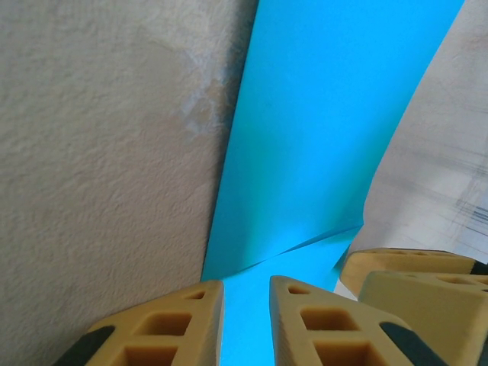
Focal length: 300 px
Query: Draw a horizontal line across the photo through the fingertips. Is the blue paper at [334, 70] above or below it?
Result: above
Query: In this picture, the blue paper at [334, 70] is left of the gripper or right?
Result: right
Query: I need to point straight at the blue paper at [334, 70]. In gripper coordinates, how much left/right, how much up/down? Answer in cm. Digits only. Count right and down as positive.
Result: 2.6, -6.3
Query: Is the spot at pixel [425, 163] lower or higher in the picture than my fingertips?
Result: higher
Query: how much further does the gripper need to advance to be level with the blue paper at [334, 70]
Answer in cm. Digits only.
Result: 2.2
